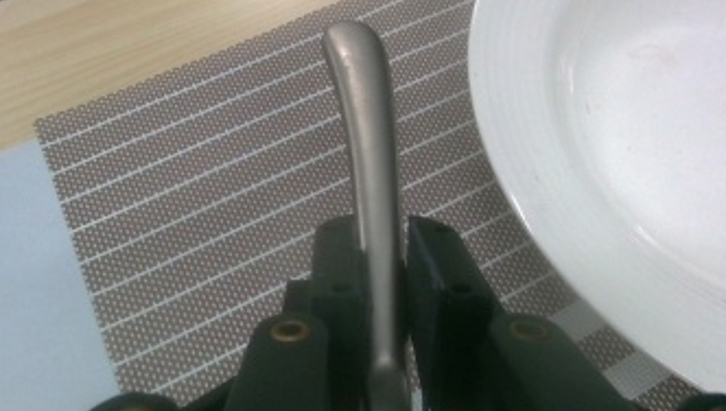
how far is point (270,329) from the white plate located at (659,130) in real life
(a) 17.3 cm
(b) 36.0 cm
(a)
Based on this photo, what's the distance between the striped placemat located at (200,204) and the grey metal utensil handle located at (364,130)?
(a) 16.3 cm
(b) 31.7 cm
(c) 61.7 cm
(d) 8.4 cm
(d)
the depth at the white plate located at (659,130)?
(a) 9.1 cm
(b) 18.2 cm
(b)
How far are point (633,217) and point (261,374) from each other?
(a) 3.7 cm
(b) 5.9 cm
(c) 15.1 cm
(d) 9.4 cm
(c)
